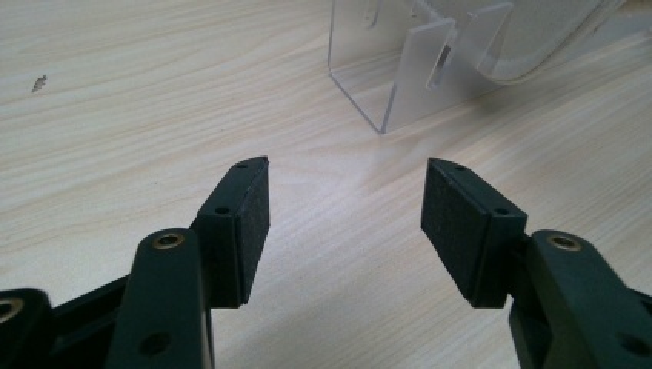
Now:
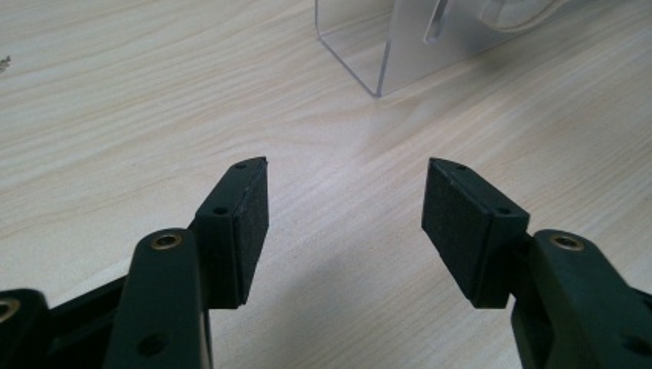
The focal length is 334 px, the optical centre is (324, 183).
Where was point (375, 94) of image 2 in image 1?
[380, 130]
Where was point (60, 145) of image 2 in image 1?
[89, 161]
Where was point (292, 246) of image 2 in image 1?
[299, 268]
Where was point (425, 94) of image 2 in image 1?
[425, 132]
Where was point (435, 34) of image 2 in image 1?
[436, 81]
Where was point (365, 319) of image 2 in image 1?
[362, 338]
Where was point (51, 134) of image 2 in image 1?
[81, 150]
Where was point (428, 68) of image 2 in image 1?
[429, 109]
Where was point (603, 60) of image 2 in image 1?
[588, 110]
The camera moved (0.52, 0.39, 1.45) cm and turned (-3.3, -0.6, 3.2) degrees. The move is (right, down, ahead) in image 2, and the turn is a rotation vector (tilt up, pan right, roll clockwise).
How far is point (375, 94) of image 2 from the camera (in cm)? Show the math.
Match in image 1: (380, 130)
Lens distortion: small
Corrected for the turn = (380, 130) rotated by (3.3, 0.6, -3.2) degrees = (381, 107)
Shift in y = 107 - 94 = 13 px
Pixels from centre = 107 - 183 = -76 px
Depth = (focal length × move down - pixels from centre × move ahead) / shift = (334 × 0.39 - (-76) × 1.45) / 13 = (130.26 - (-110.2)) / 13 = 240.46 / 13 = 18.5 cm
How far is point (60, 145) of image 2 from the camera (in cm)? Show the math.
Match in image 1: (89, 161)
Lens distortion: small
Corrected for the turn = (89, 161) rotated by (3.3, 0.6, -3.2) degrees = (92, 155)
Shift in x = 92 - 60 = 32 px
Pixels from centre = 92 - 324 = -232 px
Depth = (focal length × move right - pixels from centre × move ahead) / shift = (334 × 0.52 - (-232) × 1.45) / 32 = (173.68 - (-336.4)) / 32 = 510.08 / 32 = 15.9 cm
